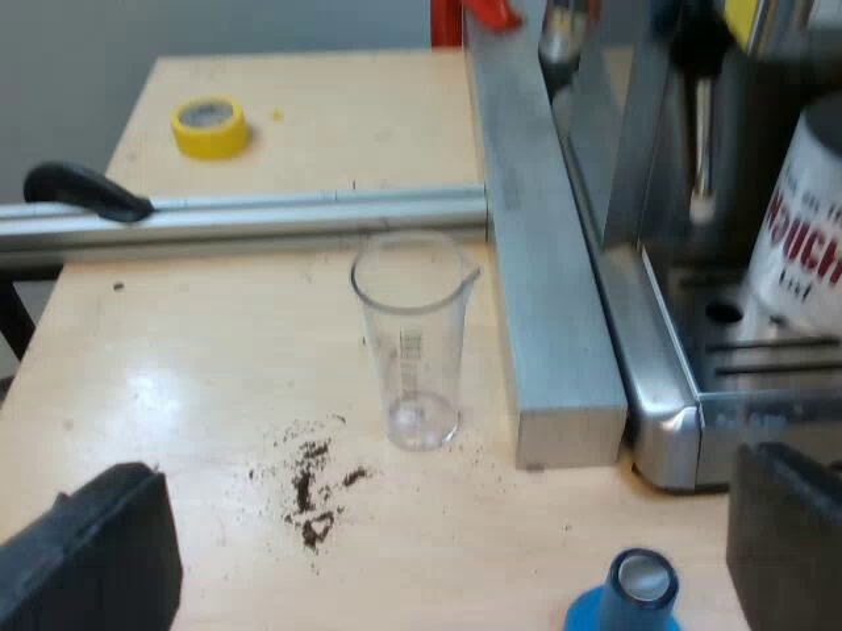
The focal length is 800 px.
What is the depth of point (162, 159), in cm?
62.0
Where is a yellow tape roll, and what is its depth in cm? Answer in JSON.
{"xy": [209, 126], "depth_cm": 61.1}
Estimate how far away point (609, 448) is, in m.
0.401
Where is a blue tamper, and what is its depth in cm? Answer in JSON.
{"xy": [638, 588], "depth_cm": 29.3}
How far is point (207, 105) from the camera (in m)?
0.630
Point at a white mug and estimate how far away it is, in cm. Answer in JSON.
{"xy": [805, 224], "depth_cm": 36.2}
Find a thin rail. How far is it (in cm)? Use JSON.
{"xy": [290, 214], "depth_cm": 53.1}
